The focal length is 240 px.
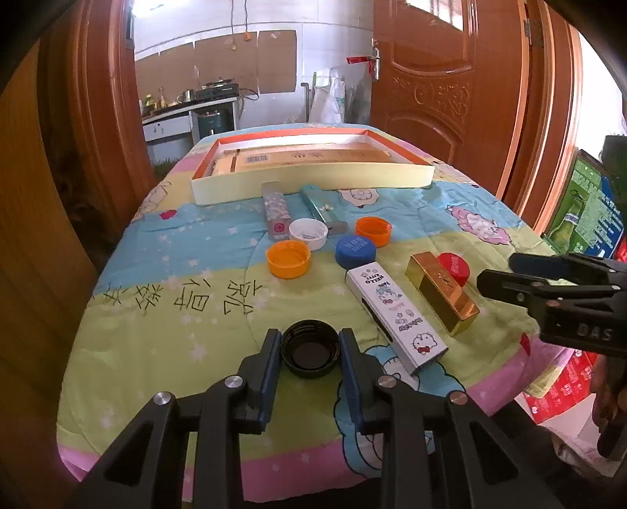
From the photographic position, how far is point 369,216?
0.724 ft

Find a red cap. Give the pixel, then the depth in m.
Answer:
(453, 267), 0.154 m

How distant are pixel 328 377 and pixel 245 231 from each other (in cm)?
14.3

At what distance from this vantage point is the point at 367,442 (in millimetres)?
88

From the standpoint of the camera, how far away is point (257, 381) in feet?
0.246

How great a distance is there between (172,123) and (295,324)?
1841 mm

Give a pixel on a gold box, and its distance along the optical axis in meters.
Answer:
(440, 292), 0.132 meters

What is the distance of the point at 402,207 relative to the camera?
0.780 ft

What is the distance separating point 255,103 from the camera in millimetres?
1661

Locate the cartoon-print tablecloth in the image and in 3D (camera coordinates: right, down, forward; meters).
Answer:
(176,312), at (-0.086, 0.025, 0.136)

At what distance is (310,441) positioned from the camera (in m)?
0.089

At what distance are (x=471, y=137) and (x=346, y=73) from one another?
1.778 metres

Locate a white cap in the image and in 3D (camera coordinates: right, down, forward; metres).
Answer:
(309, 233), at (-0.001, -0.031, 0.186)

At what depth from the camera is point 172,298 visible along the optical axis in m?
0.145

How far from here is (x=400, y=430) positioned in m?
0.051

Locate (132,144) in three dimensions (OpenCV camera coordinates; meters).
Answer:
(-0.243, -0.176, 0.224)

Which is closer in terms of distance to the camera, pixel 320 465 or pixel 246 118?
pixel 320 465

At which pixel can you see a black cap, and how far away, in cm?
(309,348), 11.4 cm

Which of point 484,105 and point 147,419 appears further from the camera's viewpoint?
point 484,105

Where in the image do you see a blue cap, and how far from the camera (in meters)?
(354,251), 0.165 meters

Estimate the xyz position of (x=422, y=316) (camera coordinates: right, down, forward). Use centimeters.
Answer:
(6.4, 2.5, 12.7)

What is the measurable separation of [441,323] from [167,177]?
0.404 metres

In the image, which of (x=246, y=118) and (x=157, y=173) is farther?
(x=246, y=118)
